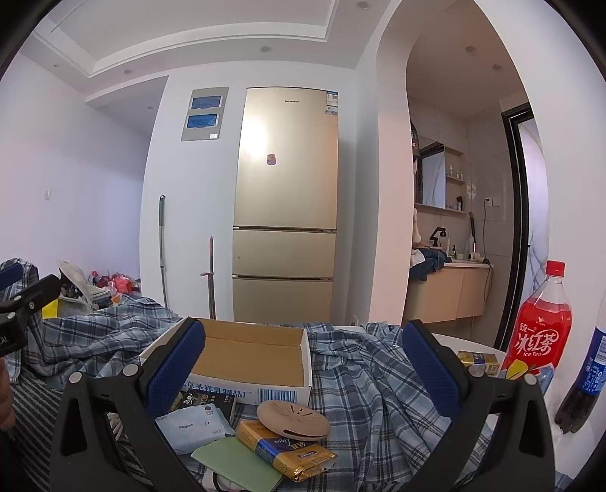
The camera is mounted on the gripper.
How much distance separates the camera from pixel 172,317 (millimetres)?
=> 490 mm.
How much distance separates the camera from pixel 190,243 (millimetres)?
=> 1619 mm.
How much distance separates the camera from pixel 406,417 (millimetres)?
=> 206 mm.
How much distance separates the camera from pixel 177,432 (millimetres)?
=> 151 mm.
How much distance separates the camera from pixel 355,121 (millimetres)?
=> 1657 mm.
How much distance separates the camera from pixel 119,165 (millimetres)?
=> 2394 mm.
